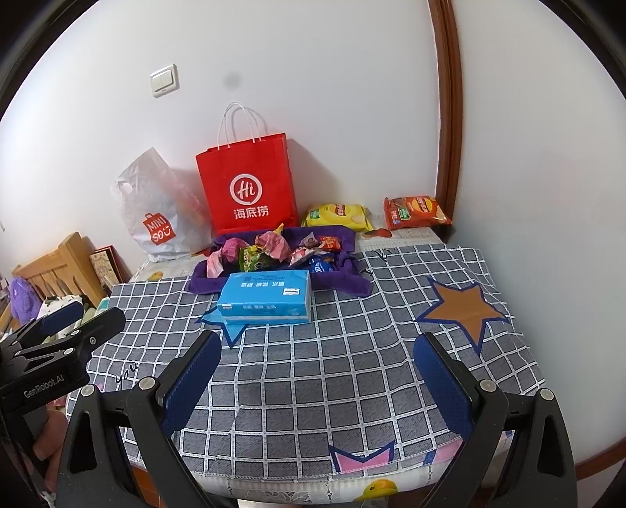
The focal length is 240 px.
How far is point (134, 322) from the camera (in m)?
0.409
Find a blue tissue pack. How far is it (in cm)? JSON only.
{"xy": [267, 296], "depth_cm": 37.7}
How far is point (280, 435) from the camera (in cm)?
24.5
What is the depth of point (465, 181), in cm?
57.2
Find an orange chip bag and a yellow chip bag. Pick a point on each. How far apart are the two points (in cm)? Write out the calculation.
Orange chip bag: at (414, 211), depth ≈ 63.7 cm
Yellow chip bag: at (337, 215), depth ≈ 63.7 cm
Offset across the image ≈ 22.3 cm
Depth offset = 63.7 − 63.7 = 0.0 cm
Distance = √(offset across the image² + depth offset²) = √(22.3² + 0.0²) = 22.3 cm
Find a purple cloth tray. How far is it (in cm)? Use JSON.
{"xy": [348, 279], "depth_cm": 43.8}
